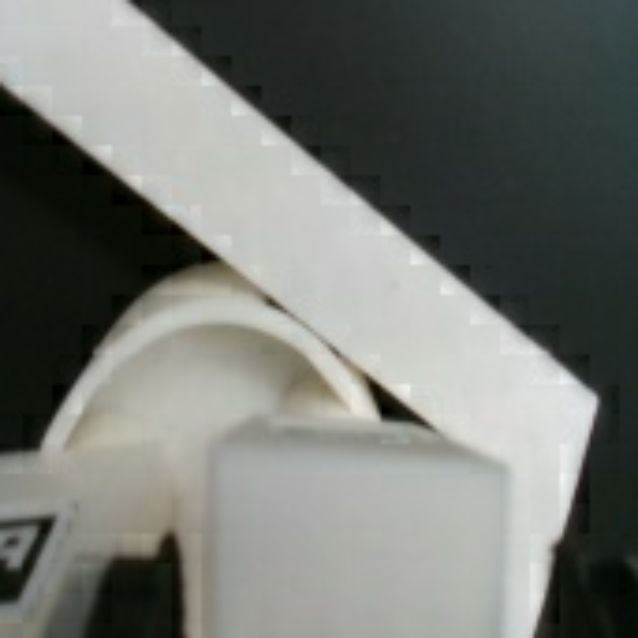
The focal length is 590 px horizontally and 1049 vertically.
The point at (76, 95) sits one hundred twenty-seven millimetres from the camera.
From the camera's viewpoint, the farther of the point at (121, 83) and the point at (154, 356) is the point at (154, 356).
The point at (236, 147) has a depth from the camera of one hundred thirty-one millimetres.
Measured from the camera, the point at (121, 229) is one hundred fifty-nine millimetres away.
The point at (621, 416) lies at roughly one hundred seventy-eight millimetres from the camera.
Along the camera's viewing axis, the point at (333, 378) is one hundred forty millimetres out.
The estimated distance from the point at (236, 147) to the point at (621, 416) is one hundred twenty-five millimetres.
